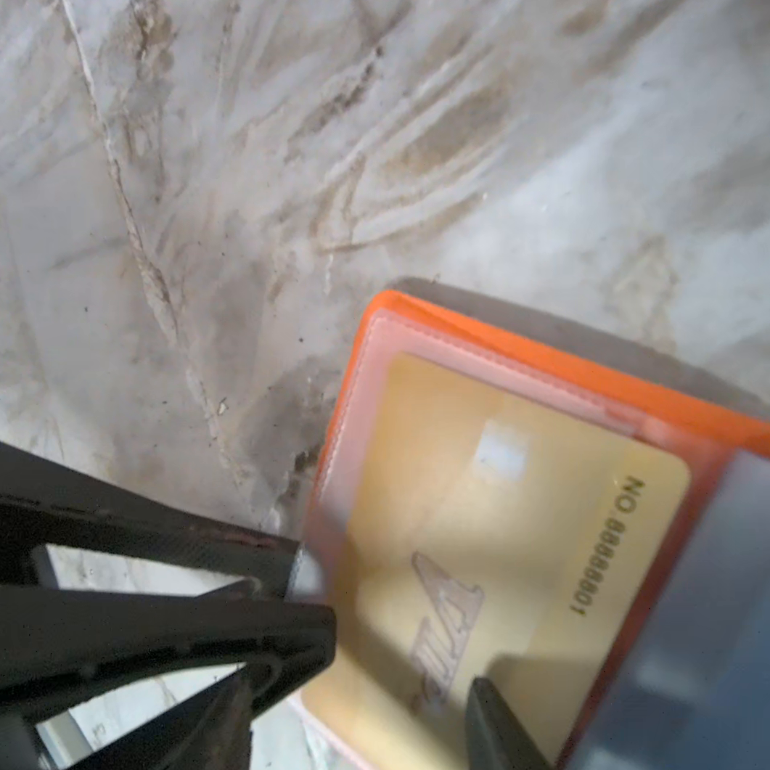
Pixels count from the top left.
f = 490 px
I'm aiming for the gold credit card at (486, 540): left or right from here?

right

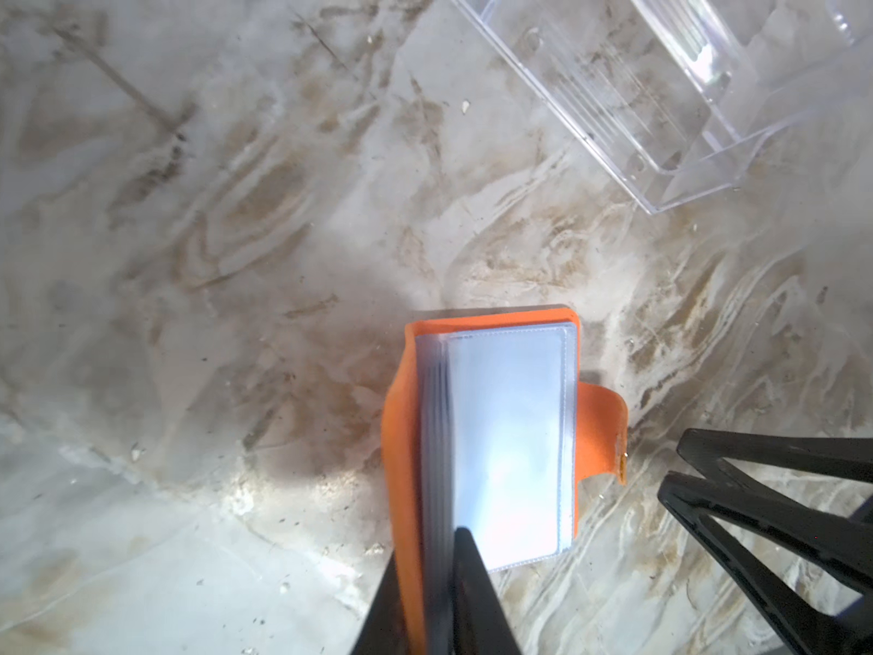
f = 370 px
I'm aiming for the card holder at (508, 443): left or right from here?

right

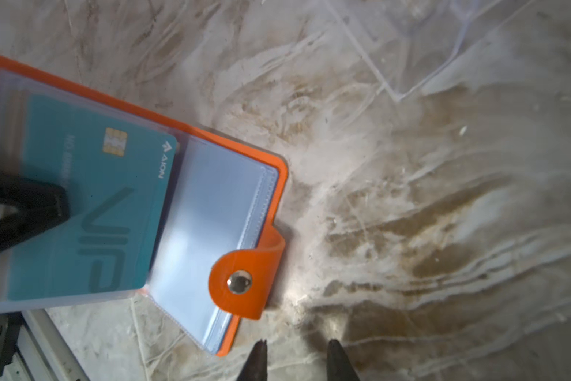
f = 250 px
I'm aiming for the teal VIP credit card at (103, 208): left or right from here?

left

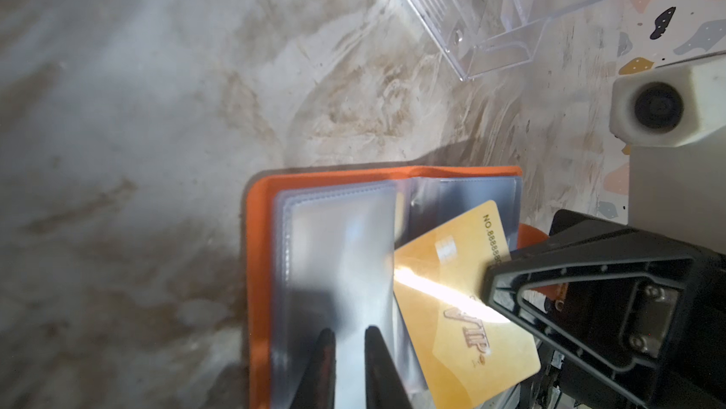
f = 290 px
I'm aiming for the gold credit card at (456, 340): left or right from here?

right

